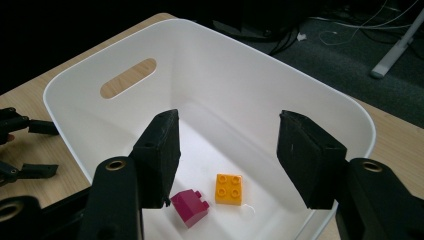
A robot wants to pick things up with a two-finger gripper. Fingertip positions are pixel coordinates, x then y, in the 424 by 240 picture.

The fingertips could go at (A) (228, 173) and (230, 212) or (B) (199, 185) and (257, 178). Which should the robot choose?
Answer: B

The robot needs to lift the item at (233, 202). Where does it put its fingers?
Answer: [[208, 190], [250, 192]]

